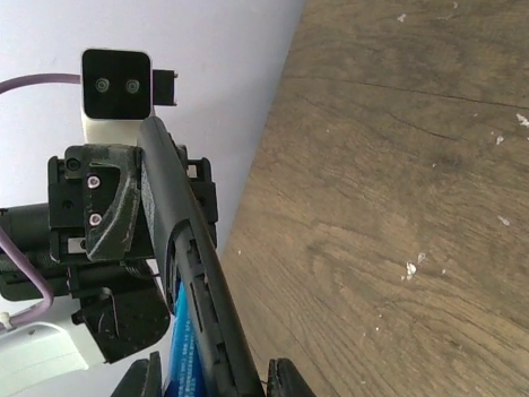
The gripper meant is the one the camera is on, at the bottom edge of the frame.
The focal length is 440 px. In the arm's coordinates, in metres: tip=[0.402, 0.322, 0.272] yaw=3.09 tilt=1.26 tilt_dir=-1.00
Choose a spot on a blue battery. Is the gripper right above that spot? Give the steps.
Blue battery: pixel (181, 368)
Going straight down, the gripper lands at: (235, 385)
Offset right in the image ≈ -0.003 m
Offset up in the image ≈ 0.004 m
Image right, in the arm's axes = (cos(yaw), sin(yaw)) = (cos(3.09), sin(3.09)) = (-0.999, 0.052)
Image up, in the arm's axes = (-sin(yaw), cos(yaw)) = (-0.052, -0.999)
Move = offset right · image right + offset up · image up = -0.003 · (-0.999, 0.052) + 0.004 · (-0.052, -0.999) = (0.003, -0.004) m
New position = tip + move = (0.402, 0.322) + (0.003, -0.004) = (0.405, 0.318) m
Length of the move = √(0.003² + (-0.004)²) = 0.005 m
Lined up (within 0.02 m)? 0.005 < 0.02, so yes
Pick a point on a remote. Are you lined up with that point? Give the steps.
Remote: pixel (190, 255)
Going straight down, the gripper lands at: (235, 385)
Offset right in the image ≈ -0.014 m
Offset up in the image ≈ 0.034 m
Image right, in the arm's axes = (cos(yaw), sin(yaw)) = (cos(3.09), sin(3.09)) = (-0.999, 0.052)
Image up, in the arm's axes = (-sin(yaw), cos(yaw)) = (-0.052, -0.999)
Move = offset right · image right + offset up · image up = -0.014 · (-0.999, 0.052) + 0.034 · (-0.052, -0.999) = (0.012, -0.035) m
New position = tip + move = (0.402, 0.322) + (0.012, -0.035) = (0.414, 0.287) m
Length of the move = √(0.012² + (-0.035)²) = 0.037 m
Lined up (within 0.02 m)? 0.037 ≥ 0.02, so no
